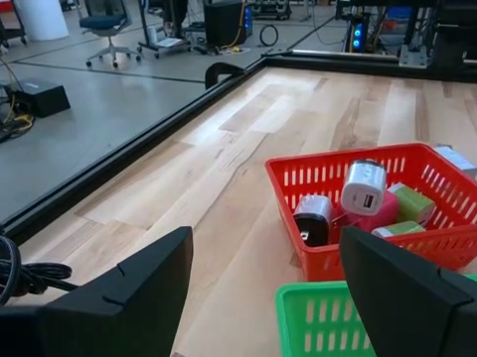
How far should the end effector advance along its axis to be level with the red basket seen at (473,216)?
11.7 centimetres
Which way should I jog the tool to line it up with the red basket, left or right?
Right
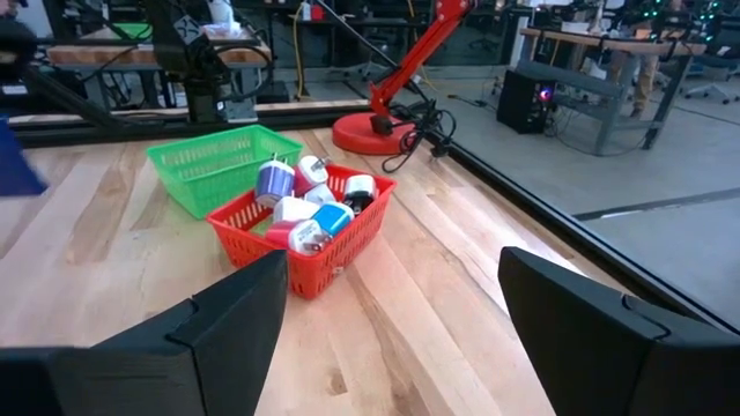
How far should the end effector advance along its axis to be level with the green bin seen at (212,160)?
38.3 centimetres
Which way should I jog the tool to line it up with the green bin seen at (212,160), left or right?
Left
